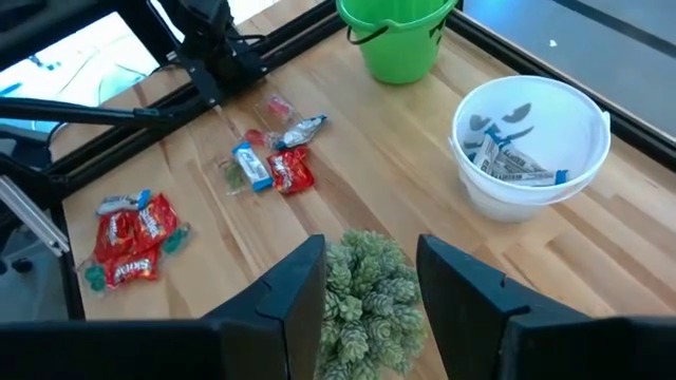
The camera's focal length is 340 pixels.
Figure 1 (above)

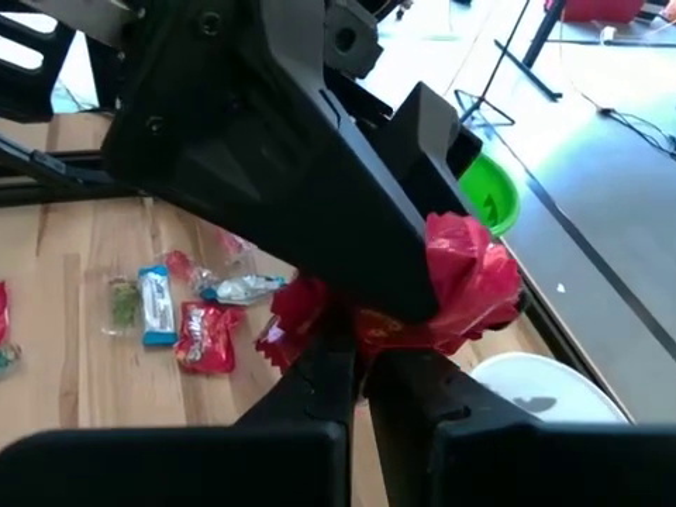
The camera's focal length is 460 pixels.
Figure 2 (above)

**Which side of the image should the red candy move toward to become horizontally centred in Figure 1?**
right

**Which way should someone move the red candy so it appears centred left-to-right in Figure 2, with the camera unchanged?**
right

